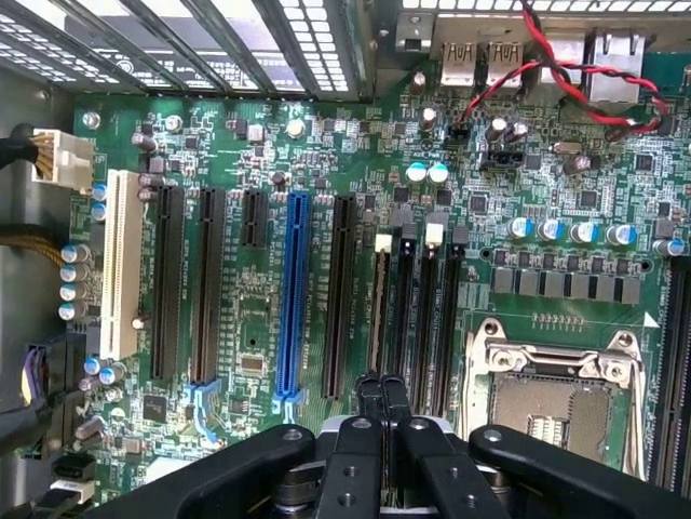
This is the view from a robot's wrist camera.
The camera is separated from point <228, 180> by 8 in.
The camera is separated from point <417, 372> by 7 in.
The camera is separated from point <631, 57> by 6 in.
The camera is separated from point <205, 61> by 6 in.
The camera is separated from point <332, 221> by 8 in.
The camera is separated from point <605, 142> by 7 in.
